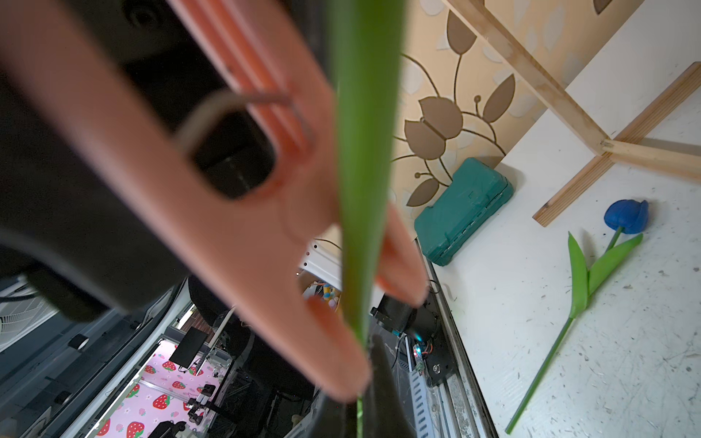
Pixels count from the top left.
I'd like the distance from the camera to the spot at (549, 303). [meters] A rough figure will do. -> Around 0.35 m.
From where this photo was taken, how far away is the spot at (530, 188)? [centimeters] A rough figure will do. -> I'd estimate 49 cm.
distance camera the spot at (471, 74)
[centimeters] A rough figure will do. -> About 59 cm from the camera.
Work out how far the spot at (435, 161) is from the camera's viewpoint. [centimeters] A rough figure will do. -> Roughly 69 cm from the viewpoint.
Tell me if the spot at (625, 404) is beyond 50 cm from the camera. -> No
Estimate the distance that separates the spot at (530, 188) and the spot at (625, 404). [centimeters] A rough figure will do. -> Just about 34 cm.
